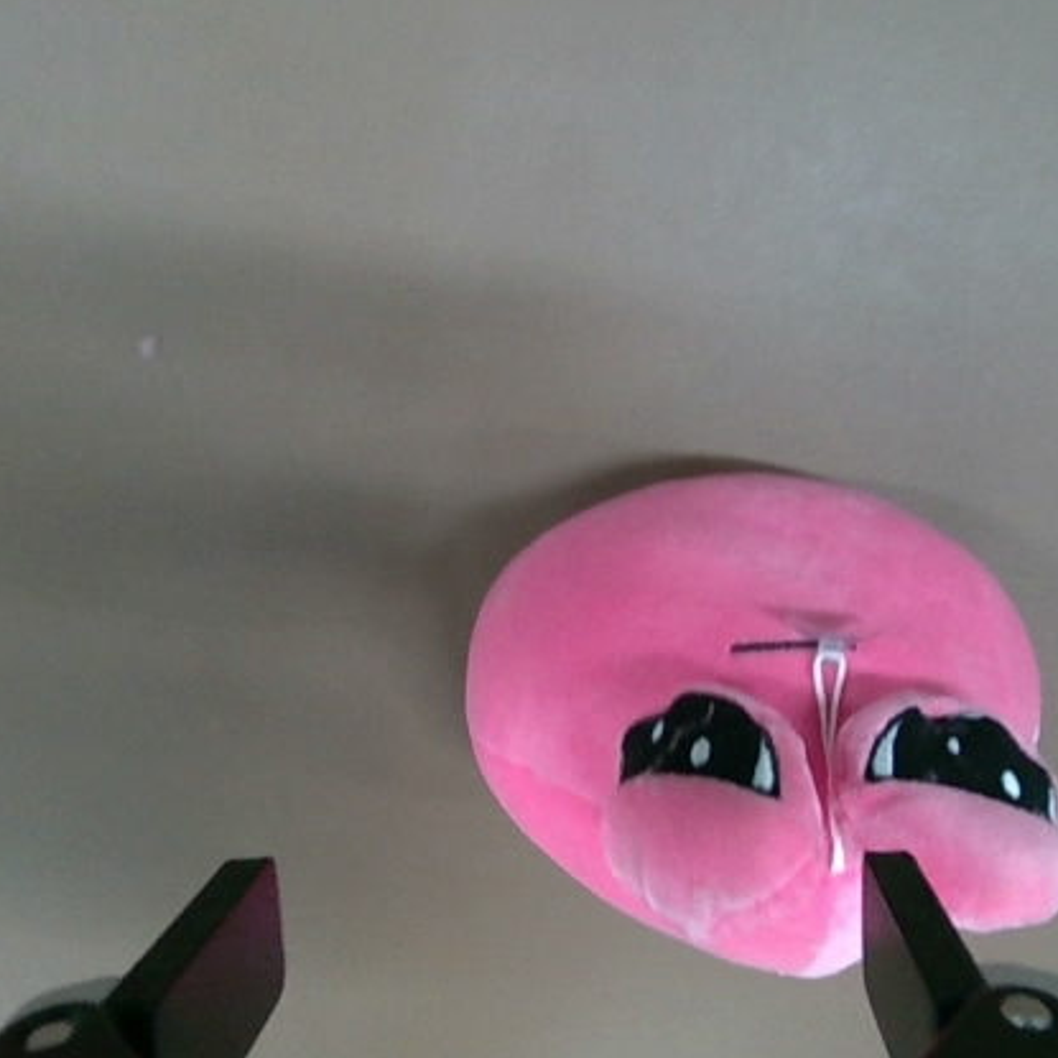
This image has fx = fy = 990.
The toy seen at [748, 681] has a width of 17.2 cm.
